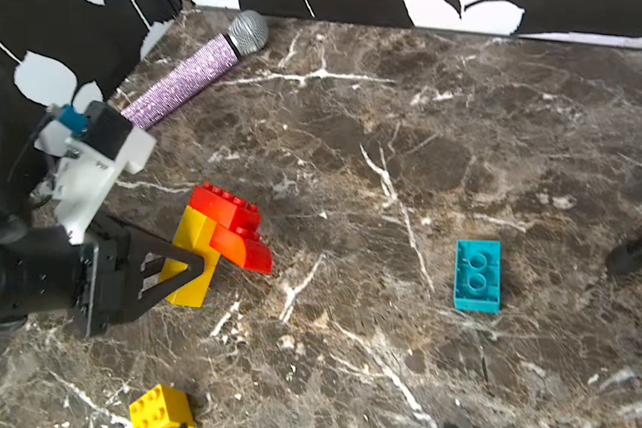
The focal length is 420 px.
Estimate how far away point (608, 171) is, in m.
0.347
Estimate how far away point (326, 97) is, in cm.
50.8
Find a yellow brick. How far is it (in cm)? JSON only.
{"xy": [161, 408], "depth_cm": 33.7}
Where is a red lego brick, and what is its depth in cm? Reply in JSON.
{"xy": [240, 245], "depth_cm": 34.1}
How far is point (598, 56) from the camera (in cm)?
40.4
